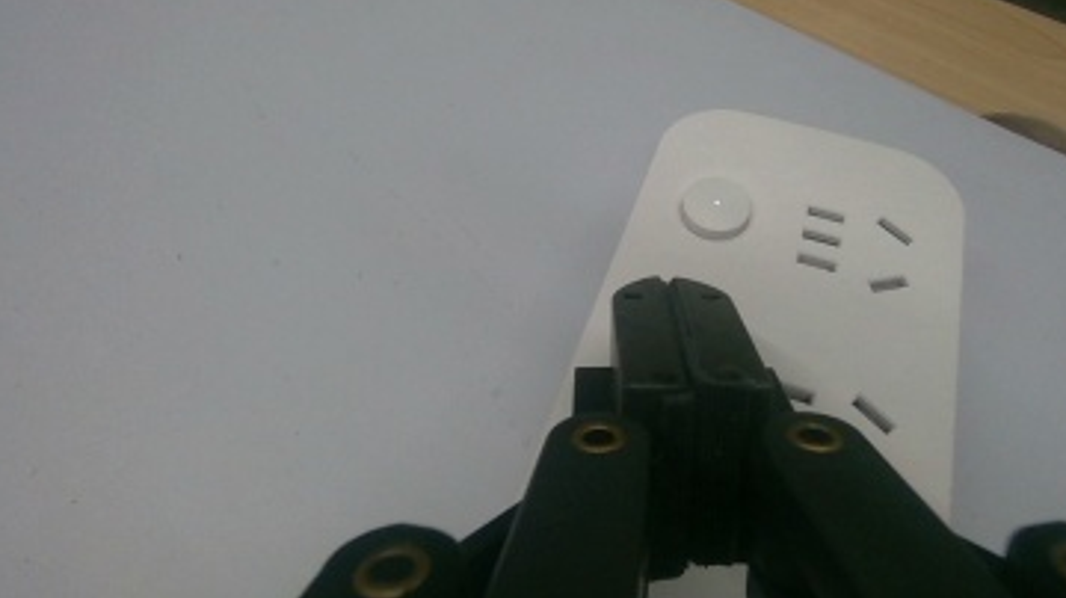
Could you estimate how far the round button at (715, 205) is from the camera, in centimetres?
13.2
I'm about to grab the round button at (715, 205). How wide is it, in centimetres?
1.4
